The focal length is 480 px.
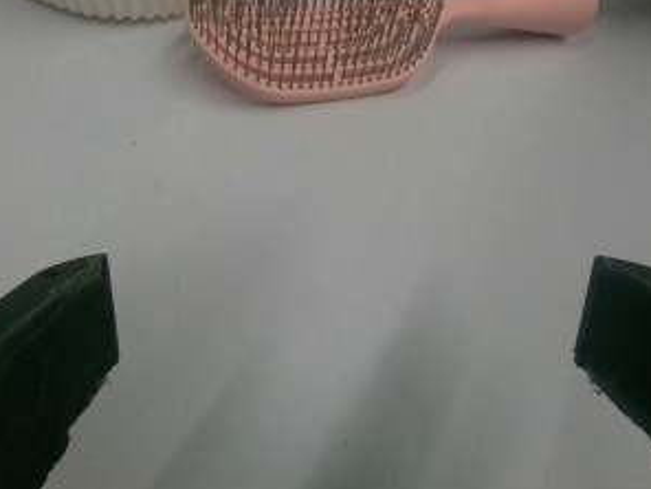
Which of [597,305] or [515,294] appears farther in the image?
[515,294]

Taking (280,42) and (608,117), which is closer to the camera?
(280,42)

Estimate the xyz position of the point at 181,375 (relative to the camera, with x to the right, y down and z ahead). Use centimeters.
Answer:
(-4.1, 3.7, 13.5)

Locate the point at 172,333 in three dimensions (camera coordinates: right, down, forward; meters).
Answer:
(-0.046, 0.027, 0.141)

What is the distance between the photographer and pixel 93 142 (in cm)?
18.0

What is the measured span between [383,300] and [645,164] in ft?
0.517

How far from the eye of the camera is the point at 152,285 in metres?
0.149

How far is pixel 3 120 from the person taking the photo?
7.06 inches

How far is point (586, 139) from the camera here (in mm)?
232

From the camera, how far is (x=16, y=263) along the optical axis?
0.478 feet

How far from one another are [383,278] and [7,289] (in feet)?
0.392

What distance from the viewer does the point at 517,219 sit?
19.3 cm

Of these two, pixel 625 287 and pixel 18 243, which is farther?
pixel 18 243

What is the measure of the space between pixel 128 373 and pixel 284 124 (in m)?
0.120

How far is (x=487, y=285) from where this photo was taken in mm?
172

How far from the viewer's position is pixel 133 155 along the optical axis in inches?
7.06

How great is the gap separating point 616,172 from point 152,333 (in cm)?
20.9

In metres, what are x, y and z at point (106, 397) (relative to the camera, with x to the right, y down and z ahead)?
(-0.060, 0.042, 0.127)

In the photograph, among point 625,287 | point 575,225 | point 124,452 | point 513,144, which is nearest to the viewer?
point 625,287

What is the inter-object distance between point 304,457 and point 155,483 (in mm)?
39

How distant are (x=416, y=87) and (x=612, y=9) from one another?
0.187 meters

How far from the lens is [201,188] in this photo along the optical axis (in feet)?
0.577

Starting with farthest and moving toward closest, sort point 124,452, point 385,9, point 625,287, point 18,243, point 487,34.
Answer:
point 487,34 > point 385,9 > point 18,243 > point 124,452 > point 625,287
